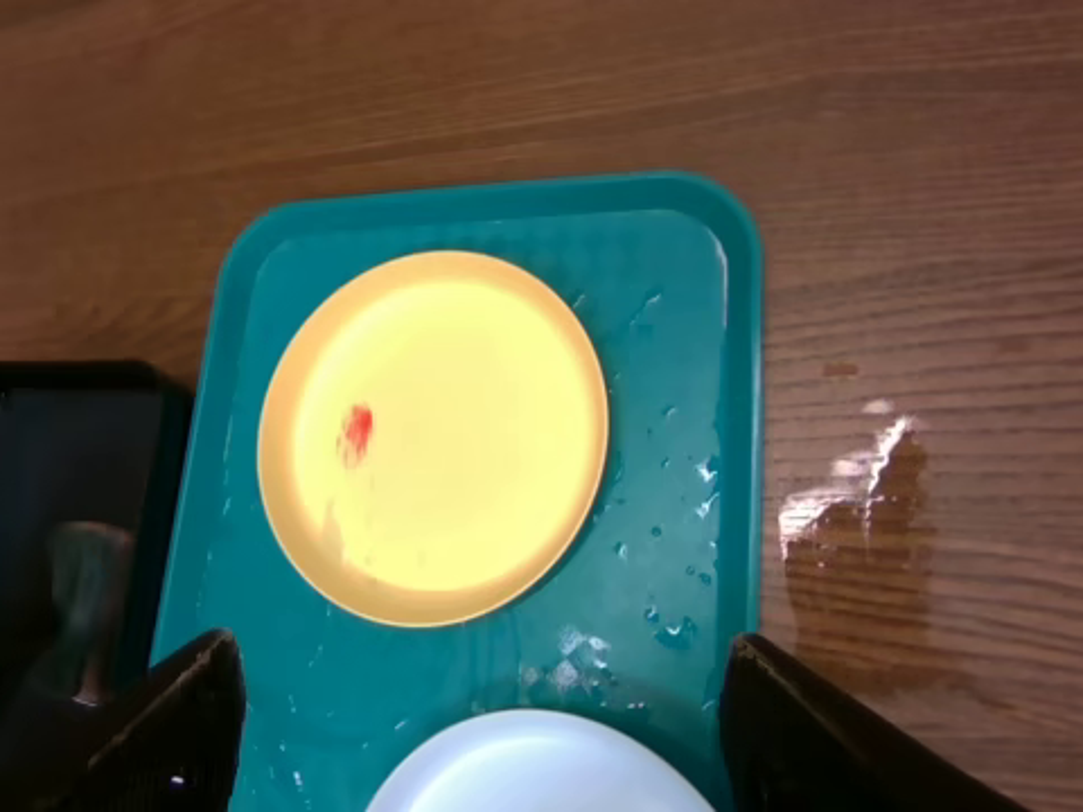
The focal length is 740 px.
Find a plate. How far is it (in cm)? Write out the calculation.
Location: (436, 427)
Opposite edges: (300, 572), (564, 308)
Size in pixels = √((564 - 300)² + (572 - 308)²) = 373 px
Real size ≈ 18.8 cm
Depth = focal length · real size / size in pixels = 740 · 18.8 / 373 = 37.3 cm
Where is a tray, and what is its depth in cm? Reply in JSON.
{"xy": [603, 650], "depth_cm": 32.5}
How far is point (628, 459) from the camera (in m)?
0.341
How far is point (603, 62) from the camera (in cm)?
39.9
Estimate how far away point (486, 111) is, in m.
0.418
